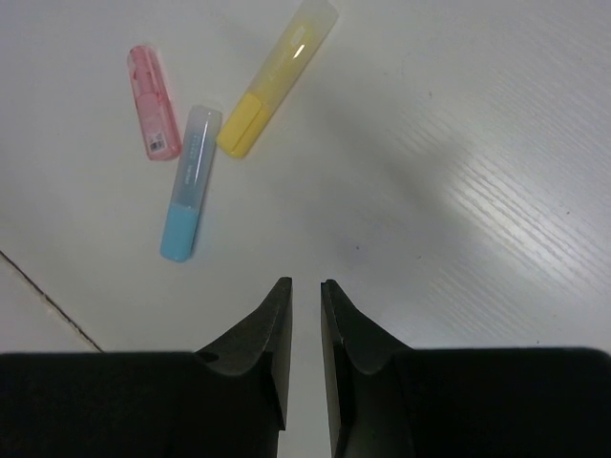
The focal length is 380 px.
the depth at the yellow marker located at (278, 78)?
The camera is 24.4 cm from the yellow marker located at (278, 78).

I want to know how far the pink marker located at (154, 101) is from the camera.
The pink marker located at (154, 101) sits about 27.5 cm away.

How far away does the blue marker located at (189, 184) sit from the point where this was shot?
About 27.5 cm from the camera.

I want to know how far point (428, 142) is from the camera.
Around 23.3 cm.

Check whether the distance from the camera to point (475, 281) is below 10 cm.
No.

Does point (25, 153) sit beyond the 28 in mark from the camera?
No.

